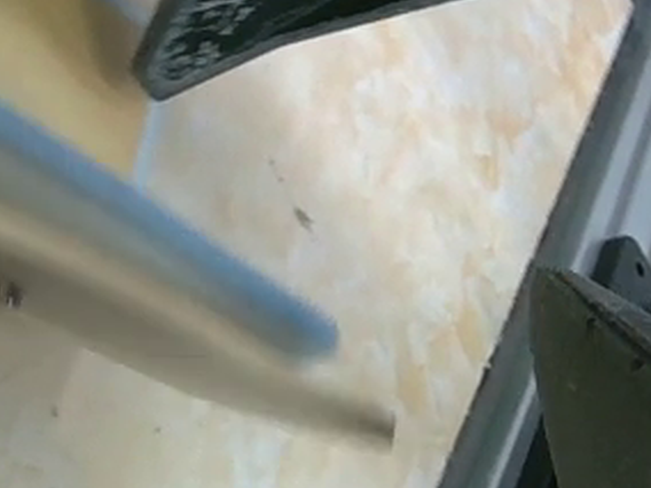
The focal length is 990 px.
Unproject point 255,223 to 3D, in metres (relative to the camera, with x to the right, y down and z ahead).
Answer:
(-0.018, -0.005, 0.249)

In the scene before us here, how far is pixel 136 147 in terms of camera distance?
0.207 meters

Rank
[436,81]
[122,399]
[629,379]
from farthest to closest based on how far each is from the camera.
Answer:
1. [436,81]
2. [122,399]
3. [629,379]

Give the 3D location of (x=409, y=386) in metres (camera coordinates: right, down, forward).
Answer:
(0.023, 0.039, 0.287)

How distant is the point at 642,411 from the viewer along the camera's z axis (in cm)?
11.2

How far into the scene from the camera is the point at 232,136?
247 mm

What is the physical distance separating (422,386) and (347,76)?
0.302ft

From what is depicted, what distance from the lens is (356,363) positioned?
0.882ft

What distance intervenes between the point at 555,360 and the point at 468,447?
0.548 feet

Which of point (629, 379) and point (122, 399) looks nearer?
point (629, 379)

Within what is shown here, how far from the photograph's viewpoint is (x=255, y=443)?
23.5cm

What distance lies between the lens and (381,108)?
30.2cm

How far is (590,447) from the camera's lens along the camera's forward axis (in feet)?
0.421

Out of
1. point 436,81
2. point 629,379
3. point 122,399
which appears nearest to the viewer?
point 629,379

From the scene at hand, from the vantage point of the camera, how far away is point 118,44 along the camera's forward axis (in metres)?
0.205

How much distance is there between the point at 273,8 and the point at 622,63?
1.053ft

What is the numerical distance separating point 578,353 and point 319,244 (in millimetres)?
140

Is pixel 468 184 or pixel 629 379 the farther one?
pixel 468 184

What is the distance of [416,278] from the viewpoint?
0.300 metres

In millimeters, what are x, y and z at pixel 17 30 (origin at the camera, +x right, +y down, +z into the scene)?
(-60, -41, 186)

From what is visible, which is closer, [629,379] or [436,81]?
[629,379]

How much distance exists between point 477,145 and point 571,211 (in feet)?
0.220

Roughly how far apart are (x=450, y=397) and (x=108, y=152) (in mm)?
144
